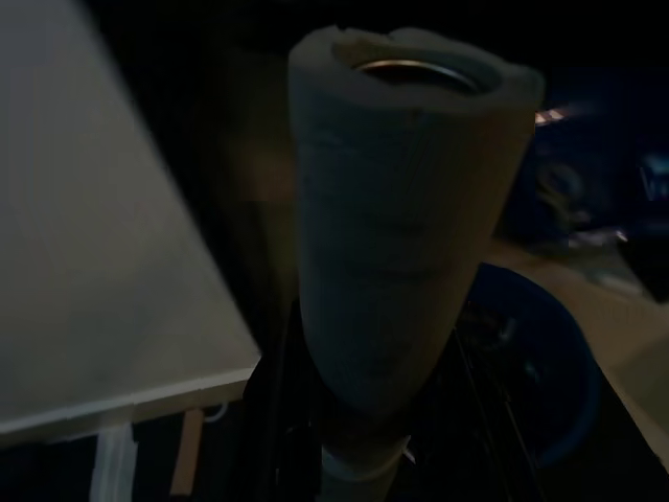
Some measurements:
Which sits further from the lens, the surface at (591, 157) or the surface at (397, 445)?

The surface at (591, 157).

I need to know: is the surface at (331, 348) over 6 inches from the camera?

No.

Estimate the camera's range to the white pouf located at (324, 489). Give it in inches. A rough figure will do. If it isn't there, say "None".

None

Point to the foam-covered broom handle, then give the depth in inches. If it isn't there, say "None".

(397, 260), 2 inches

